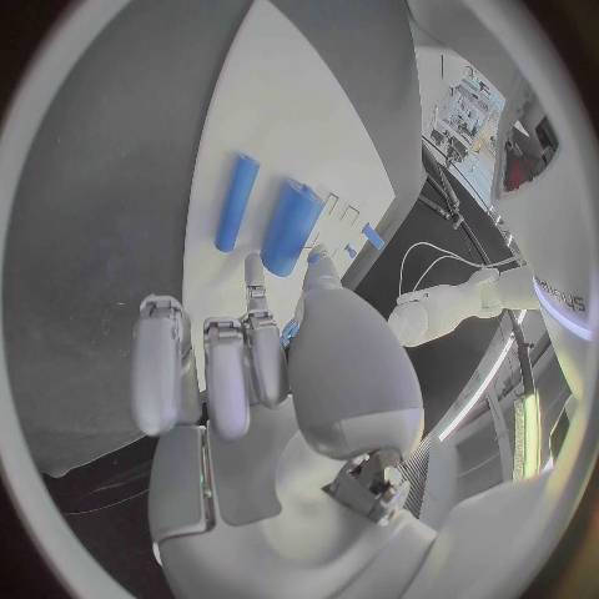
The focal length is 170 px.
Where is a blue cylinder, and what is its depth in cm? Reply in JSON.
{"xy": [246, 169], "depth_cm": 8.0}
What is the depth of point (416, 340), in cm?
34.5
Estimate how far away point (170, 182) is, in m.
0.070
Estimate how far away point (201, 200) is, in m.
0.086
